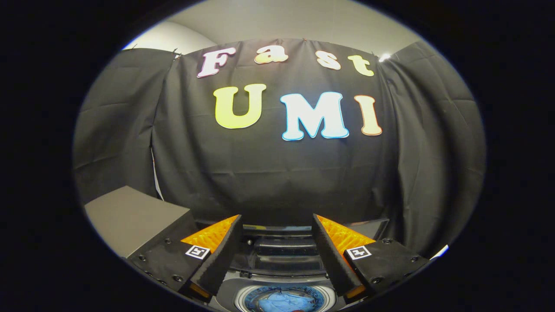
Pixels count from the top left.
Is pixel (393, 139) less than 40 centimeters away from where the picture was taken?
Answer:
nope
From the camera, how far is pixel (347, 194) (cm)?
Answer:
70
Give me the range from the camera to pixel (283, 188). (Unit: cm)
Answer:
69
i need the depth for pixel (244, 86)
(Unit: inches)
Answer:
28
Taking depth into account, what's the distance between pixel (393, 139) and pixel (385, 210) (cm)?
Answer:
52
